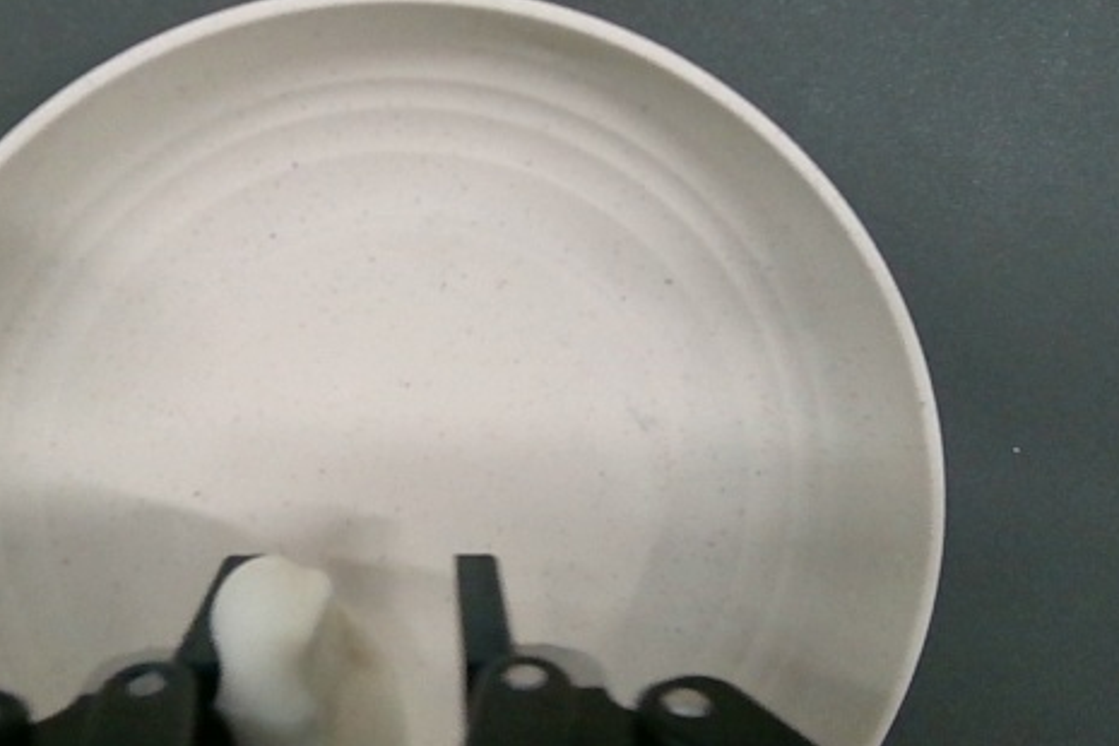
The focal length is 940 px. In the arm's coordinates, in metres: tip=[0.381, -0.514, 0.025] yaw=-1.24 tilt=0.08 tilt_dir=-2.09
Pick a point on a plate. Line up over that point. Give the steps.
Plate: pixel (362, 280)
Where the gripper would land: (362, 649)
Error right in the picture: about 0.001 m
Error up in the picture: about 0.062 m
Picture right, in the arm's axes = (cos(yaw), sin(yaw)) = (cos(-1.24), sin(-1.24)) = (0.325, -0.946)
Picture up, in the arm's axes = (-sin(yaw), cos(yaw)) = (0.946, 0.325)
Move = error right * picture right + error up * picture up = 0.001 * (0.325, -0.946) + 0.062 * (0.946, 0.325) = (0.059, 0.019) m
New position = tip + move = (0.381, -0.514) + (0.059, 0.019) = (0.440, -0.495) m
Distance to move = sqrt(0.059^2 + 0.019^2) = 0.062 m
Lined up before the move (within 0.02 m)? 0.062 >= 0.02, so no
